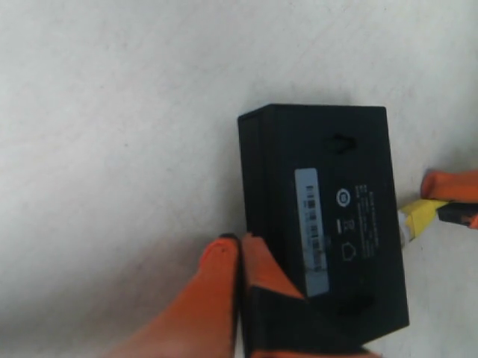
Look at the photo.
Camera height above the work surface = 11.8 centimetres.
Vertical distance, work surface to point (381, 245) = 2.7 centimetres.
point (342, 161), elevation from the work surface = 2.8 centimetres.
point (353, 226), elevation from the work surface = 2.8 centimetres.
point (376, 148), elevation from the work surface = 2.7 centimetres.
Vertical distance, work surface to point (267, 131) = 2.4 centimetres.
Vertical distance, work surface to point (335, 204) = 2.8 centimetres.
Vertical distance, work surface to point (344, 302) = 2.8 centimetres.
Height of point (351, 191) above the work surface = 2.8 centimetres.
